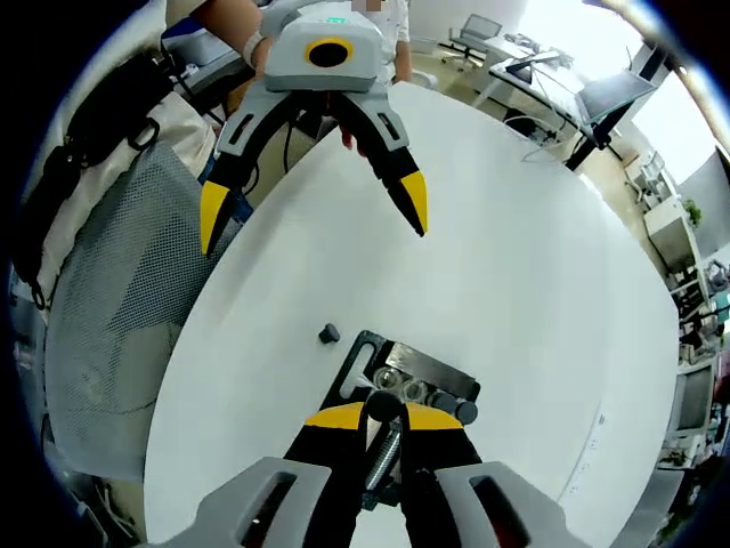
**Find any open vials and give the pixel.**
[386, 377]

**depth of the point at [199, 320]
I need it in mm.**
216 millimetres

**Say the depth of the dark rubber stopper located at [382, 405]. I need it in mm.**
119 millimetres

